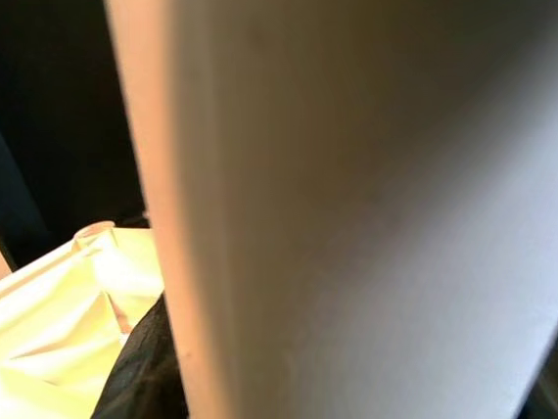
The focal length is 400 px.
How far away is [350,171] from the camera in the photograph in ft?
0.140

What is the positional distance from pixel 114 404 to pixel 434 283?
4.9cm

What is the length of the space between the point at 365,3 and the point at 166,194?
0.088 feet

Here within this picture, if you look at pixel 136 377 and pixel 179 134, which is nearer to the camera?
pixel 179 134

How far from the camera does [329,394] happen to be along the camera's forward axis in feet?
0.182

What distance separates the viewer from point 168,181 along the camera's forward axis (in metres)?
0.041

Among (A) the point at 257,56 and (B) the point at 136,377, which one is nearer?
(A) the point at 257,56

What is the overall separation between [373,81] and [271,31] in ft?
0.038

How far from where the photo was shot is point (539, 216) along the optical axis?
0.049 metres

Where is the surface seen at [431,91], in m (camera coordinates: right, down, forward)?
(0.015, -0.012, 0.040)

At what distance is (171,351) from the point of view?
6.4cm

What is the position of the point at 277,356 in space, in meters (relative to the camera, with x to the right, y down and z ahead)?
(0.000, 0.019, 0.052)

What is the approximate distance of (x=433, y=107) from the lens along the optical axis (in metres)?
0.041

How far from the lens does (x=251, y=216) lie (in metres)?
0.043

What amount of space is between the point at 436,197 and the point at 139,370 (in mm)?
50

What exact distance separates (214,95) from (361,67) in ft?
0.049

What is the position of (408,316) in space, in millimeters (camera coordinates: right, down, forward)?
(17, 14, 51)

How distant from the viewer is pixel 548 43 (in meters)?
0.040

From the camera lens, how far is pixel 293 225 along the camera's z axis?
0.146ft
